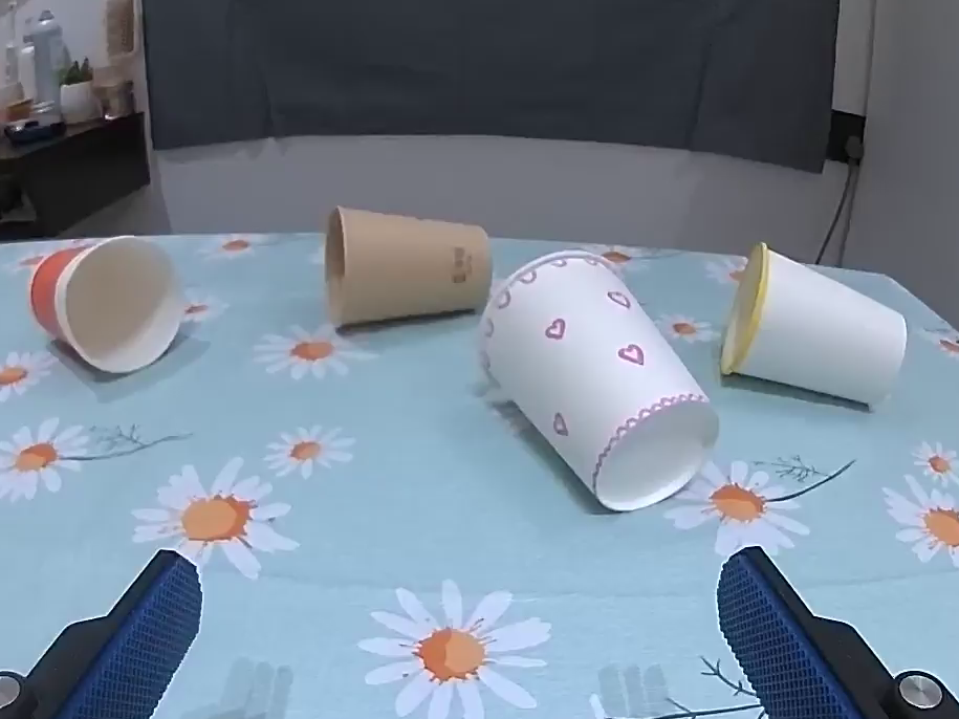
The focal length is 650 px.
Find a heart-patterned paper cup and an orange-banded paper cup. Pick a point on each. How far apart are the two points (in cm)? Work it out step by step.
Heart-patterned paper cup: pixel (566, 342), depth ≈ 23.6 cm
Orange-banded paper cup: pixel (112, 299), depth ≈ 30.7 cm
Difference across the image ≈ 22.3 cm
Depth difference = 30.7 − 23.6 = 7.1 cm
Distance = √(difference across the image² + depth difference²) = √(22.3² + 7.1²) = 23.4 cm
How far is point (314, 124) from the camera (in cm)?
97.1
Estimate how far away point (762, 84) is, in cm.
87.1
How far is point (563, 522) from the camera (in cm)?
22.8
